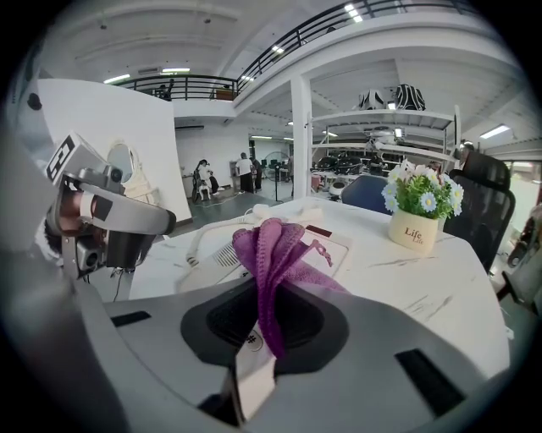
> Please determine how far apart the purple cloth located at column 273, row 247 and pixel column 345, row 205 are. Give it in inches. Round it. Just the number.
20
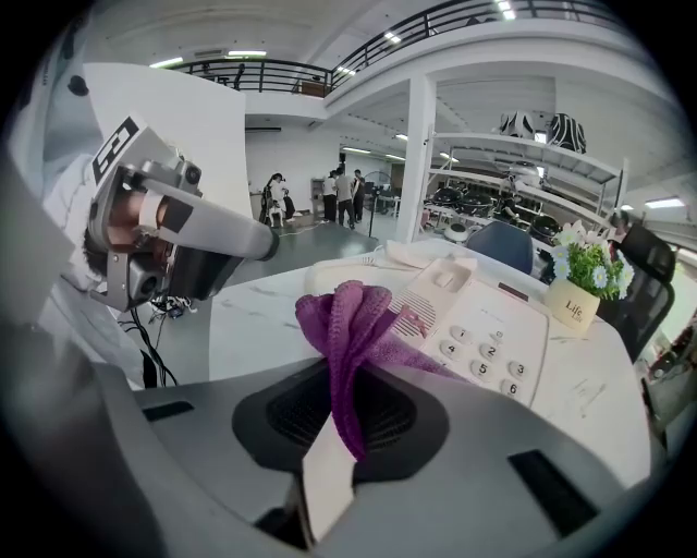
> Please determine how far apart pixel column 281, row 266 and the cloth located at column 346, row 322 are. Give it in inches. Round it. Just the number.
82
